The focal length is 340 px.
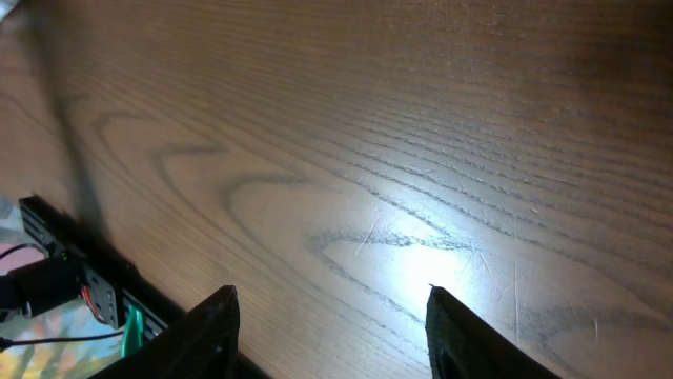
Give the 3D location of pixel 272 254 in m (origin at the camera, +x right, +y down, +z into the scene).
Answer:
(-0.048, 0.052, 0.269)

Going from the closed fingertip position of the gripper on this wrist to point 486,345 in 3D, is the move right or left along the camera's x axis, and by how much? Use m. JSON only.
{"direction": "right", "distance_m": 0.029}

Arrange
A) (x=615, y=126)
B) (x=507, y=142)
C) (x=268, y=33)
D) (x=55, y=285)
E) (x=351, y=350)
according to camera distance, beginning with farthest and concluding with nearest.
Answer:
(x=55, y=285), (x=351, y=350), (x=268, y=33), (x=507, y=142), (x=615, y=126)

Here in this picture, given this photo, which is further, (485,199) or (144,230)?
(144,230)

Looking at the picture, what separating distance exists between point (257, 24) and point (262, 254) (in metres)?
0.170

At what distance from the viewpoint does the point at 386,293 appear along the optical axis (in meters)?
0.220

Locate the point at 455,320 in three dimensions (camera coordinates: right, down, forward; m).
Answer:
(0.027, 0.029, 0.074)

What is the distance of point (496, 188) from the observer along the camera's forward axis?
16.9 centimetres

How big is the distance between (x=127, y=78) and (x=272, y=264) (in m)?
0.226

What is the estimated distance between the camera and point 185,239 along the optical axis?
0.333m

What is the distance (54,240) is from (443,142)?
1.746ft

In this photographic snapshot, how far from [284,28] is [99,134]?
0.286 meters

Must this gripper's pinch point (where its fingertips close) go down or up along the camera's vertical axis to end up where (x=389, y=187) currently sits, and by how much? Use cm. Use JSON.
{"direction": "up", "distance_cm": 3.5}

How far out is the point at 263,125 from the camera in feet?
0.797

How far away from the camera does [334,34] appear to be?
19.6 centimetres

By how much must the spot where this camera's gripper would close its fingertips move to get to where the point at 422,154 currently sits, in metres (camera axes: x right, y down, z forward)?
(0.048, -0.053, 0.091)

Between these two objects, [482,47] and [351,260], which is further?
[351,260]

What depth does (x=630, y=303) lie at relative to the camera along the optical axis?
15.0 cm

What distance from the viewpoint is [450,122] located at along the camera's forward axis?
6.82 inches

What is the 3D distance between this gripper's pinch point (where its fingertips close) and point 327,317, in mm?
170

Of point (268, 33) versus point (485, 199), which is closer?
point (485, 199)

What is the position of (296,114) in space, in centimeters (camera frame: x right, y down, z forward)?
(-2.5, -4.8, 22.5)

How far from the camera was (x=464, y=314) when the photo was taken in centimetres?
7.7

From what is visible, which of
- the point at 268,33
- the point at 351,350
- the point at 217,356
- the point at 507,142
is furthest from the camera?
the point at 351,350

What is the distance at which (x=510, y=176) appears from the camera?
0.164 metres

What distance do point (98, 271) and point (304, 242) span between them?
0.315m

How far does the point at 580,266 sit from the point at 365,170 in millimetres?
118
